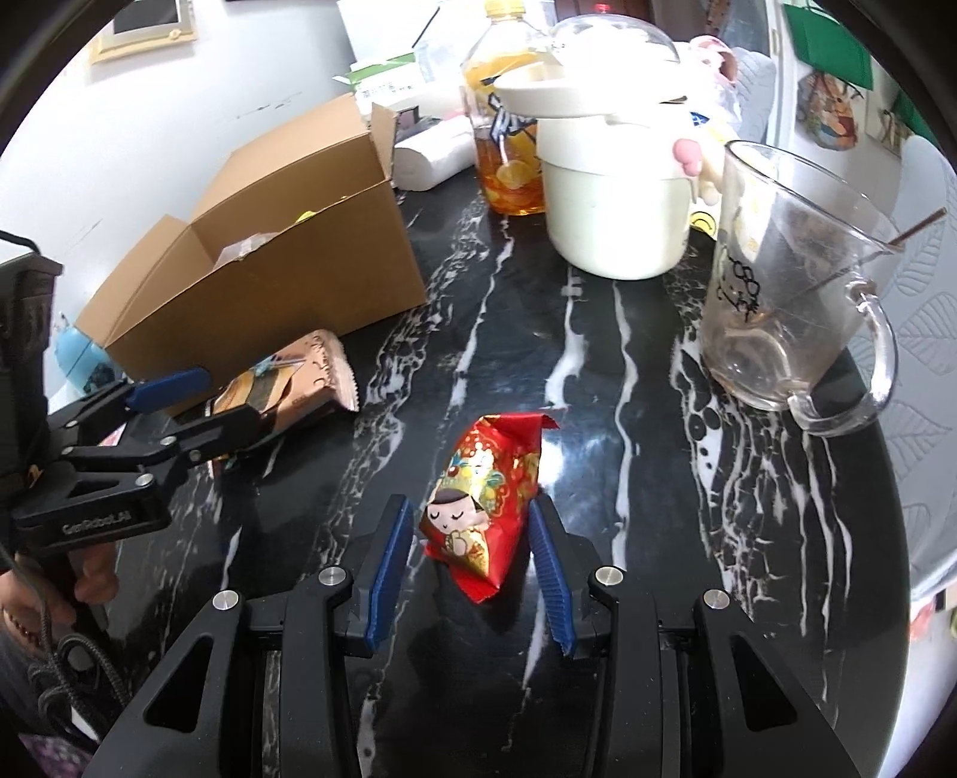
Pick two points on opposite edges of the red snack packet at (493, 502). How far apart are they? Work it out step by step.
Actual size: about 3.0 cm
Edge pixels: (437, 482), (526, 514)
Size in pixels = sqrt((526 - 437)^2 + (514 - 482)^2) = 95 px
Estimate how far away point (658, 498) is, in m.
0.13
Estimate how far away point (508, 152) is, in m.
0.23
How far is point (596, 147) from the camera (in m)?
0.14
